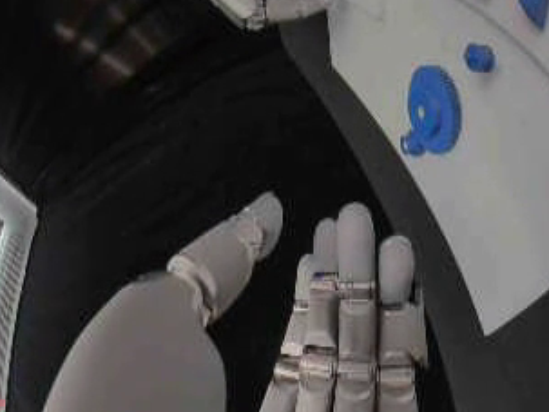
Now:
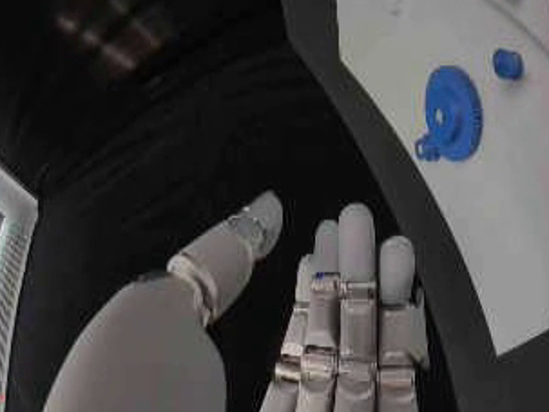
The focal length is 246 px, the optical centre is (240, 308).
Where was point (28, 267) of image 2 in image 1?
[27, 273]
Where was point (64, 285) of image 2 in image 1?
[64, 290]
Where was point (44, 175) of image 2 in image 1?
[43, 181]
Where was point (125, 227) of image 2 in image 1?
[125, 232]
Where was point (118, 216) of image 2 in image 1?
[118, 221]
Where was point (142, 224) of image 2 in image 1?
[141, 228]
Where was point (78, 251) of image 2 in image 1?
[78, 256]
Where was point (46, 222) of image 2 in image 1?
[46, 228]
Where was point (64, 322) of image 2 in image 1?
[64, 326]
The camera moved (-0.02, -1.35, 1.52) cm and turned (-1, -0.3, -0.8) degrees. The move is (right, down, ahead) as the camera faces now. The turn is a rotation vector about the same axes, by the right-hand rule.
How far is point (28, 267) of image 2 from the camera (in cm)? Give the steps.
In image 1: (27, 273)
Lens distortion: too large to triangulate
Estimated depth ≈ 125.5 cm
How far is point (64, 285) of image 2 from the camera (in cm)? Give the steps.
In image 1: (64, 290)
Lens distortion: too large to triangulate
Estimated depth ≈ 104.1 cm
